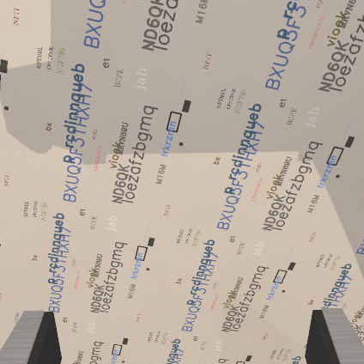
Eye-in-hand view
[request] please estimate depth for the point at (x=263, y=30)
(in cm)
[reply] It's roughly 15.5 cm from the lens.
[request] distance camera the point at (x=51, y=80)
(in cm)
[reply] The point at (x=51, y=80) sits about 16.3 cm away.
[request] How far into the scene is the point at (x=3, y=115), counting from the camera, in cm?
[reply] 16.9 cm from the camera.
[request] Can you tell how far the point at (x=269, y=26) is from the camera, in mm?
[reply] The depth is 155 mm.
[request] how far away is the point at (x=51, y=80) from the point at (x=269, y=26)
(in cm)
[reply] Best guess: 7.2 cm.
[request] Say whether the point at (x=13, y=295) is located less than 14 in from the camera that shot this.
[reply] yes
